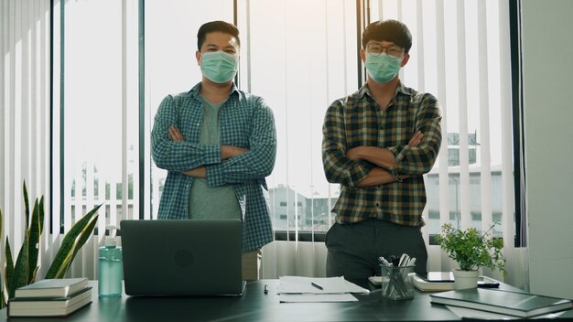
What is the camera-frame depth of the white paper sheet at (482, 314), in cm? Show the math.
Edges: (447, 308), (519, 318)
Actual size across the view ~ 18.1 cm
Size in the image = sqrt((519 - 447)**2 + (318 - 308)**2) = 73 px
Focal length ~ 550 px
Distance = focal length * actual size / size in the image = 550 * 18.1 / 73 = 136.4 cm
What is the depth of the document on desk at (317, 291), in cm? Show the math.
Edges: (277, 291), (369, 291)
Actual size across the view ~ 27.7 cm
Size in the image = 369 - 277 = 92 px
Distance = focal length * actual size / size in the image = 550 * 27.7 / 92 = 165.6 cm
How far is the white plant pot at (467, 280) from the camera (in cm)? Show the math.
Edges: (453, 277), (479, 277)
Actual size across the view ~ 7.8 cm
Size in the image = 479 - 453 = 26 px
Distance = focal length * actual size / size in the image = 550 * 7.8 / 26 = 165.0 cm
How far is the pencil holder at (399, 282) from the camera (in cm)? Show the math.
Edges: (397, 266), (397, 300)
Actual size across the view ~ 9.6 cm
Size in the image = 300 - 266 = 34 px
Distance = focal length * actual size / size in the image = 550 * 9.6 / 34 = 155.3 cm
